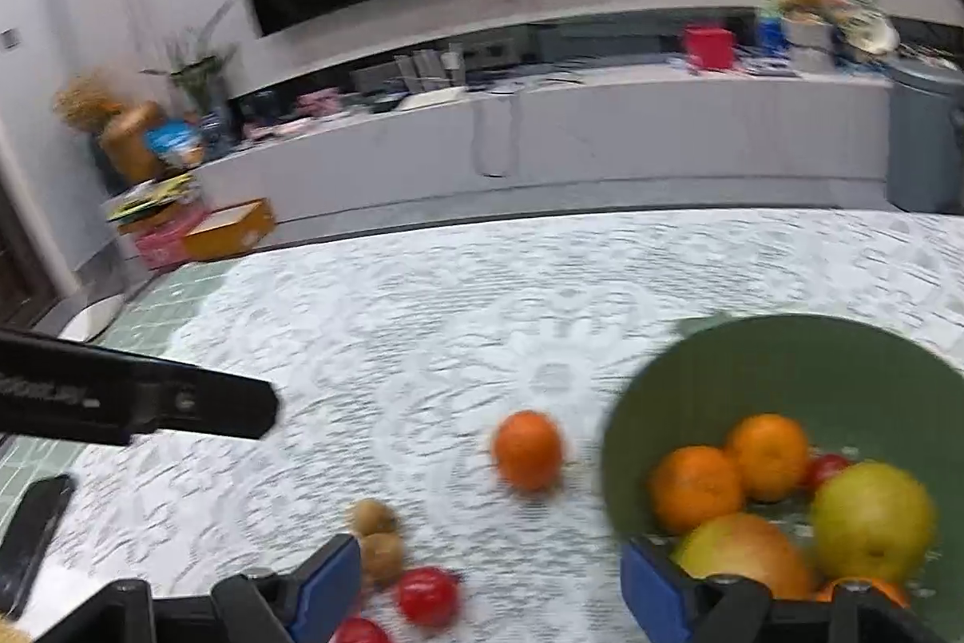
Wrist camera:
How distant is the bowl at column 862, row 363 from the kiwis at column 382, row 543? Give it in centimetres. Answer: ~27.2 centimetres
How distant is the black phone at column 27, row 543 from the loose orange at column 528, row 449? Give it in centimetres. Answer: ~43.1 centimetres
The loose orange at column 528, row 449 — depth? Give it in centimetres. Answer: ~32.2 centimetres
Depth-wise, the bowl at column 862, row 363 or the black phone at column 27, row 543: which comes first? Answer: the bowl
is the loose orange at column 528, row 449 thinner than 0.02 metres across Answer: nope
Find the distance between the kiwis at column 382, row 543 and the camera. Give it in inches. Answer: ~12.1 inches
